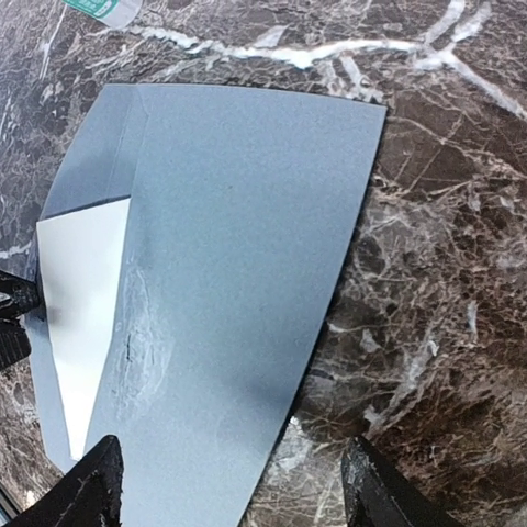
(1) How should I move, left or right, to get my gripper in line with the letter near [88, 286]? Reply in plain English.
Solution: With the gripper as reference, the letter near [88, 286] sits to the left.
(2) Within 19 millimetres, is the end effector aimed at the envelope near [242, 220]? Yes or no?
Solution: No
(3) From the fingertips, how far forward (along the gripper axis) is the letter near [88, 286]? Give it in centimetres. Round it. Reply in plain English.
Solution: The fingertips would come level with the letter near [88, 286] after a forward move of 8 centimetres.
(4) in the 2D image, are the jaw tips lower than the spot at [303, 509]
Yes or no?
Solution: No.
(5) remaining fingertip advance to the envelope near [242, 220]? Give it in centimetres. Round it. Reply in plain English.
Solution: The axial distance from the jaws to the envelope near [242, 220] is 5 centimetres.
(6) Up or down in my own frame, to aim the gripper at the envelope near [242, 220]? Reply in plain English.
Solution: For pointing at the envelope near [242, 220], the required vertical shift in the gripper frame is up.
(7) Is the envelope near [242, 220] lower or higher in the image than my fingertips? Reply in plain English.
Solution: The envelope near [242, 220] is higher in the image.
